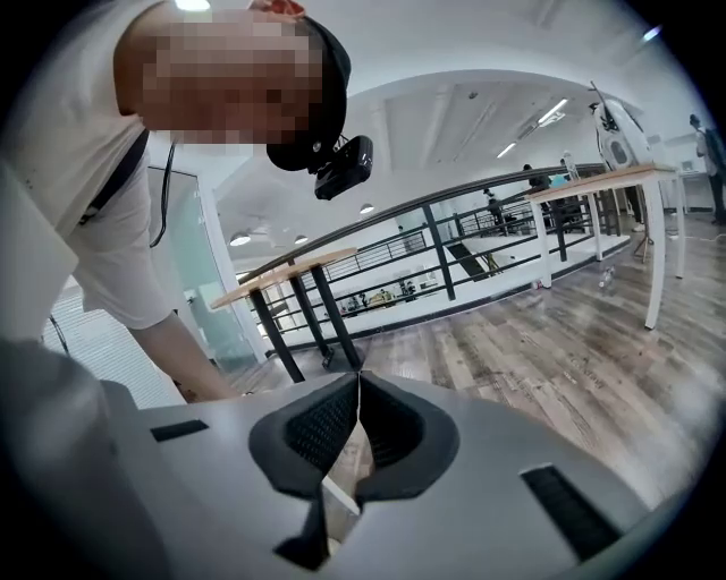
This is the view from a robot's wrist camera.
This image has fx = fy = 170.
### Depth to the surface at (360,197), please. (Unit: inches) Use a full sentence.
From the lens, the surface at (360,197) is about 230.9 in away.

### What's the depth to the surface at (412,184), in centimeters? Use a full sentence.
Measured from the camera, the surface at (412,184) is 558.4 cm away.

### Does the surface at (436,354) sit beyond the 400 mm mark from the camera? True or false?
True

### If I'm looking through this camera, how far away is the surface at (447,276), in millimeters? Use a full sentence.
The surface at (447,276) sits 1360 mm from the camera.

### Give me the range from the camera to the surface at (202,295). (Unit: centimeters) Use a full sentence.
In this image, the depth of the surface at (202,295) is roughly 164.2 cm.

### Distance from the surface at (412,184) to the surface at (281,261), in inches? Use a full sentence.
The segment joining the surface at (281,261) and the surface at (412,184) has a length of 232.0 in.

